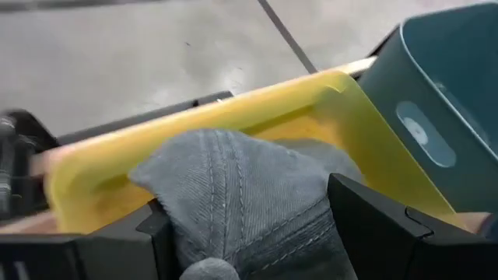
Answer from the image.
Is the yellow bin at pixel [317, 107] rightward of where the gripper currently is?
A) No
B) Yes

B) Yes

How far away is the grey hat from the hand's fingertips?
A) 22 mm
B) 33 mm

A) 22 mm

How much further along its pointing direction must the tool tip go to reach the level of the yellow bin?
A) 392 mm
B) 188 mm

B) 188 mm

